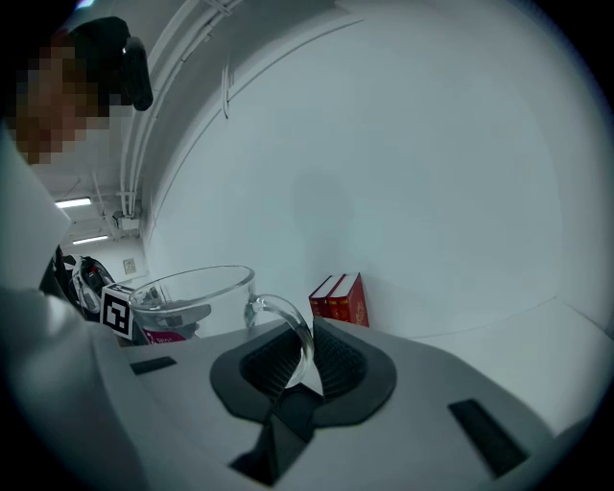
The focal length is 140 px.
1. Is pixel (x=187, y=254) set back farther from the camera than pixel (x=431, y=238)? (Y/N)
Y
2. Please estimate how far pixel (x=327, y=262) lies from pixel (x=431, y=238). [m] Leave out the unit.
0.330
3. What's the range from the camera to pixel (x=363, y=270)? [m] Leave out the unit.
0.442
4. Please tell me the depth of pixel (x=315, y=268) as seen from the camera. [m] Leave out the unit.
0.520
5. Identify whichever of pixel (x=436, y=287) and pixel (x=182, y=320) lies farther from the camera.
pixel (x=436, y=287)
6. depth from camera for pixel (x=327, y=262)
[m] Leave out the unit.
0.494
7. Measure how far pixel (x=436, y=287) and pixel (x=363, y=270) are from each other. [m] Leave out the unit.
0.238
